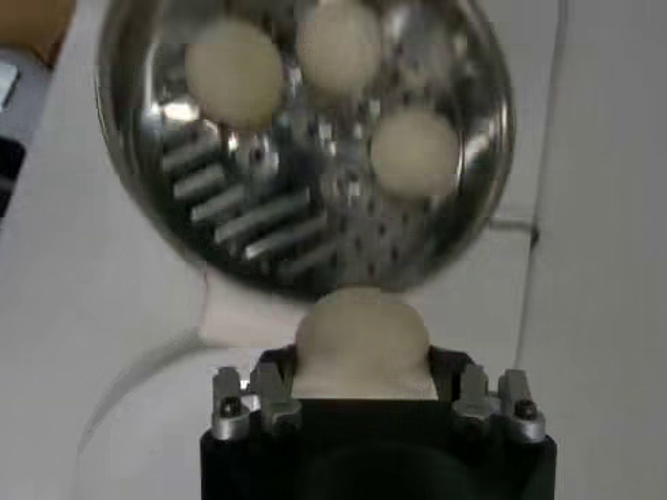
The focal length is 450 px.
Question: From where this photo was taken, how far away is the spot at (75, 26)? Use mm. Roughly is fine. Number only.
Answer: 486

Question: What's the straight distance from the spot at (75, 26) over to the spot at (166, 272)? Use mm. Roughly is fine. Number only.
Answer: 286

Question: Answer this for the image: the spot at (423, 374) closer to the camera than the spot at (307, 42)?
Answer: yes

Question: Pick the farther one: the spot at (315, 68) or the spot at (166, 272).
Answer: spot at (166, 272)

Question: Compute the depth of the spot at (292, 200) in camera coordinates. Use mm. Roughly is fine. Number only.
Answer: 362

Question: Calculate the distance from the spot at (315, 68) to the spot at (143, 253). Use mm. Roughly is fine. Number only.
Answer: 263

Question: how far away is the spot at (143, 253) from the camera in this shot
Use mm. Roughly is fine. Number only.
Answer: 471

